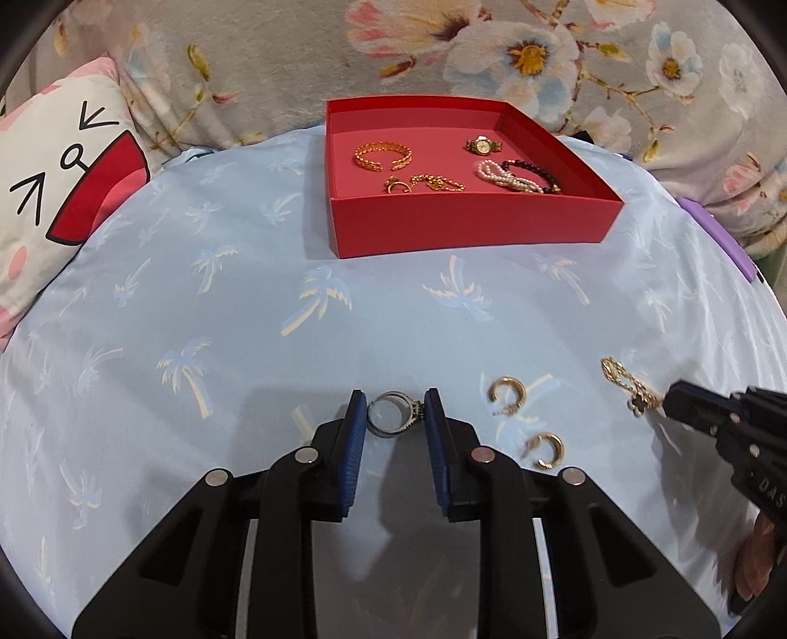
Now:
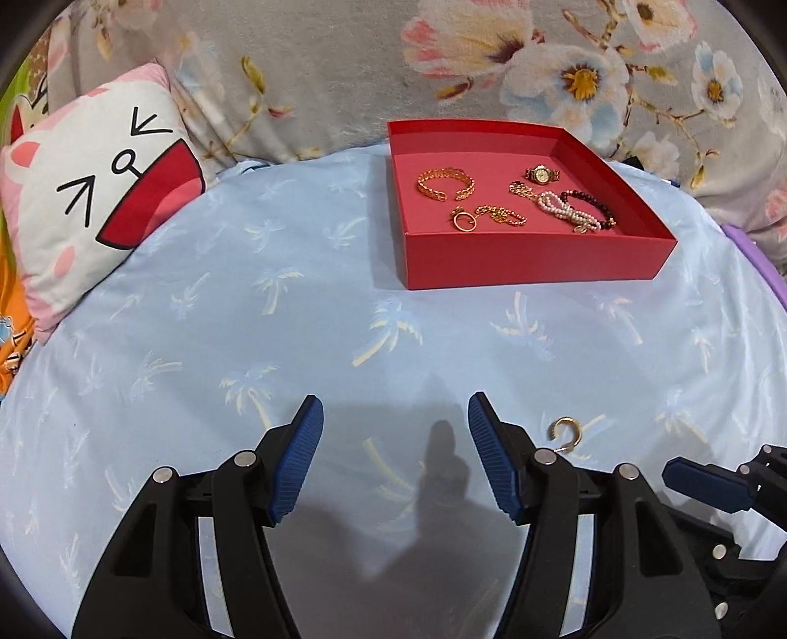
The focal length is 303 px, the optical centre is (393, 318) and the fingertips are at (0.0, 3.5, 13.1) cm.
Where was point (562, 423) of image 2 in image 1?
[503, 384]
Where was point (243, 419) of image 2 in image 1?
[179, 396]
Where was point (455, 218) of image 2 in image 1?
[389, 187]
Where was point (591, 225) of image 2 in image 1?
[533, 191]
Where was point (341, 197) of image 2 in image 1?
[279, 176]
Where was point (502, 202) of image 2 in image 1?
[440, 171]
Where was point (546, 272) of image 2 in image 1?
[484, 236]
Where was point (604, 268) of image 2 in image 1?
[546, 230]
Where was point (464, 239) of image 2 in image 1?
[392, 201]
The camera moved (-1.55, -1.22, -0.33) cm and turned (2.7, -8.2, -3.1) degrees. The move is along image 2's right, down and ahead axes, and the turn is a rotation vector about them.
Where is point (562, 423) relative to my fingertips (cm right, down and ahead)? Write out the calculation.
Same point in image 1: (503, 384)
Lens distortion: too large to triangulate
Depth by eye ≈ 13.3 cm
Right of the camera ≈ 8.7 cm
Down from the camera ≈ 5.4 cm
From the fingertips = (right, down, depth) - fingertips = (8.7, 5.4, 13.3) - (0.0, 3.5, 13.1) = (8.7, 1.9, 0.2) cm
Between the fingers? no
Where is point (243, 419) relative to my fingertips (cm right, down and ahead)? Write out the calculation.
Same point in image 1: (179, 396)
Lens distortion: noticeable, but triangulation still works here
Without the rotation = (179, 396) rotated by (-2.7, 8.2, 3.1) degrees = (233, 394)
Shift in y = 394 - 419 = -25 px
Pixels from centre = 394 - 318 = 76 px
Depth = (focal length × move down - pixels from centre × move ahead) / shift = (303 × (-1.22) - 76 × (-0.33)) / (-25) = (-369.66 - (-25.08)) / (-25) = -344.58 / (-25) = 13.8 cm
Right of the camera ≈ -7.8 cm
Down from the camera ≈ 5.2 cm
From the fingertips = (right, down, depth) - fingertips = (-7.8, 5.2, 13.8) - (0.0, 3.5, 13.1) = (-7.8, 1.7, 0.7) cm
Between the fingers? no
